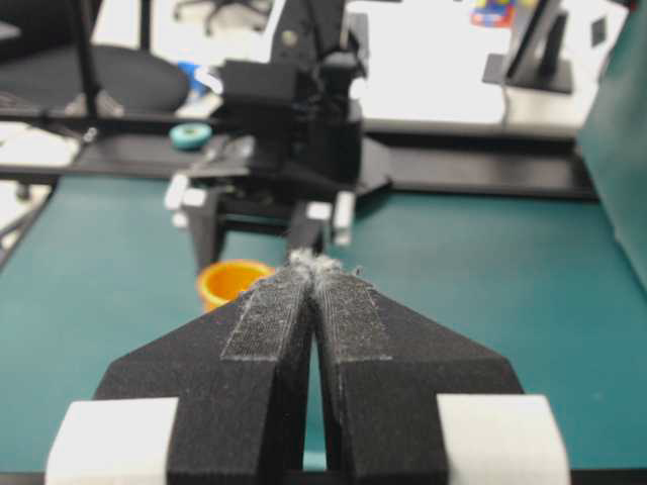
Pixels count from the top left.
Quick one: the point at [533, 75] nearer the lens than the cup near [234, 284]?
no
Is it the case that the point at [28, 78] is closer to the camera than the point at [198, 227]?
no
Which one is less deep in the scene, the point at [373, 362] or the point at [631, 440]?
the point at [373, 362]
Relative to the camera, is the point at [49, 378] nearer than the point at [645, 60]?
yes
dist the point at [49, 378] to the cup near [234, 284]?
approximately 0.193 m
